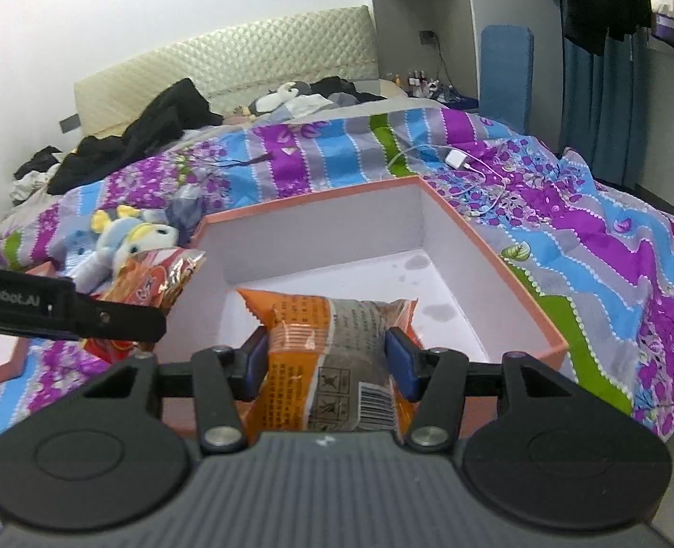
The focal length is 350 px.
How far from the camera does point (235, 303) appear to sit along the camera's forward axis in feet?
1.606

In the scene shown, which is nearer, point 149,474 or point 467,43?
point 149,474

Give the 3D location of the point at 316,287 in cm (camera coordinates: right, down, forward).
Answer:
(-2.8, 1.9, 49.4)

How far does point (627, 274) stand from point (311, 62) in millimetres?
1899

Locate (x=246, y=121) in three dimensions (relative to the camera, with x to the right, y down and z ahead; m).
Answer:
(-0.390, -0.654, 1.391)

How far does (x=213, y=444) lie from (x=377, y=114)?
0.852 m

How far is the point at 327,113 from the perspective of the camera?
44.06 inches

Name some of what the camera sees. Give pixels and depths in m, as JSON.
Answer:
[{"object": "orange snack bag", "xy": [337, 365], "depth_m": 0.117}]

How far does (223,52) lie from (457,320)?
1.937m

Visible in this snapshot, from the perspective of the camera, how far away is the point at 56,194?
91.4 cm

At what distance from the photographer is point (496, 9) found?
1.365 metres

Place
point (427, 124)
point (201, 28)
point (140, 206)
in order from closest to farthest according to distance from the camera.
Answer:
point (140, 206), point (427, 124), point (201, 28)

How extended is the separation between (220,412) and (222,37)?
2.107 meters

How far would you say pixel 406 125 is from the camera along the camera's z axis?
31.23 inches

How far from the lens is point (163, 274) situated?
0.184 meters

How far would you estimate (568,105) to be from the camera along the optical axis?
5.747 feet

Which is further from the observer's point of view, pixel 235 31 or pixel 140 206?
pixel 235 31

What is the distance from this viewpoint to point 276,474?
0.159 feet
